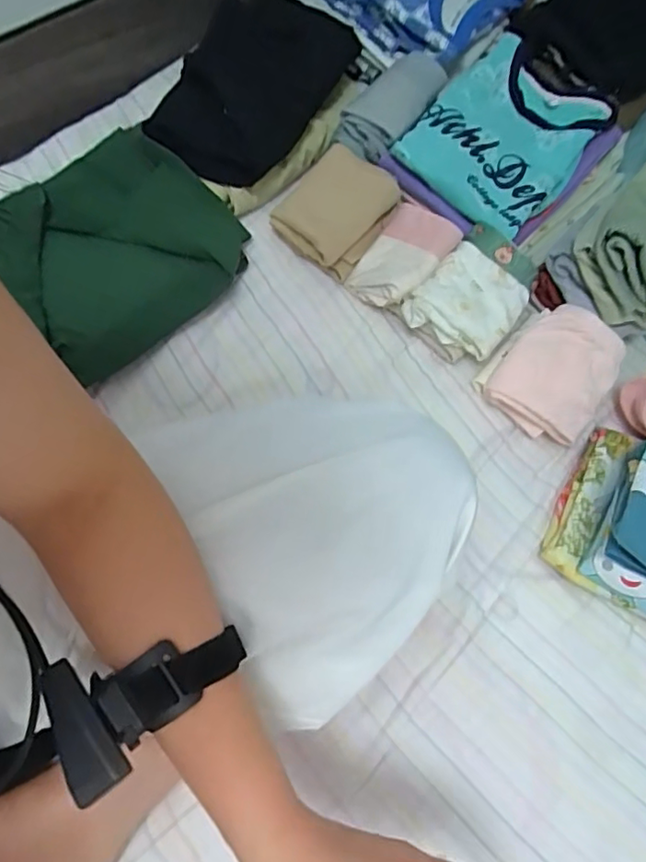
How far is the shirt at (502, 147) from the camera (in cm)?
57.2
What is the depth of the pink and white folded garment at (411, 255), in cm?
54.6
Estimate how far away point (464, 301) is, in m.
0.515
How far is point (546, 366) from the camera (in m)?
0.476
